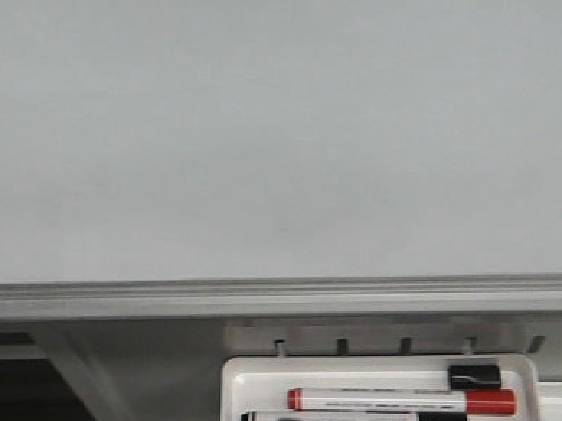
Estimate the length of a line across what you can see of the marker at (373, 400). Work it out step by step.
Actual size ≈ 14.0 cm
Opposite edges: (288, 400), (515, 402)
Size in pixels = √((515 - 288)² + (402 - 400)²) = 227 px
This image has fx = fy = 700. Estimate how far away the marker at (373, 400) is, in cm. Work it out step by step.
Distance from the camera = focal length · actual size / size in pixels = 700 · 14.0 / 227 = 43.2 cm
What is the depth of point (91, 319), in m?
0.338
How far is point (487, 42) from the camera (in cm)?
27.4
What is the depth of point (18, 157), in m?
0.309
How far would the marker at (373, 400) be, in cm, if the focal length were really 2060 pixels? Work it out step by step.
Distance from the camera = focal length · actual size / size in pixels = 2060 · 14.0 / 227 = 127.0 cm
